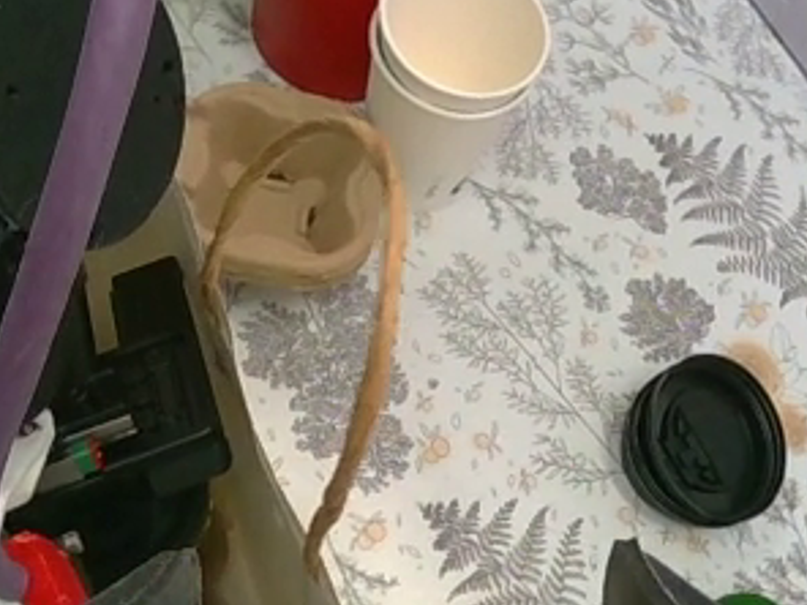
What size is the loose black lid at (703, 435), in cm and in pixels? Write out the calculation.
Actual span ≈ 9.4 cm
Edges: (703, 355), (703, 527)
Apparent span = 527 - 355 = 172 px
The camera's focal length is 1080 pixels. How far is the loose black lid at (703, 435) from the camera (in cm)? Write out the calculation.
Depth = focal length · actual span / apparent span = 1080 · 9.4 / 172 = 59.0 cm
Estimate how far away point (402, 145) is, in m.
0.560
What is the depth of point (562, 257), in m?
0.638
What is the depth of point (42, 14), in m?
0.183
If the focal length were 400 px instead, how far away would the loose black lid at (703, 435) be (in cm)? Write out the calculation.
Depth = focal length · actual span / apparent span = 400 · 9.4 / 172 = 21.9 cm
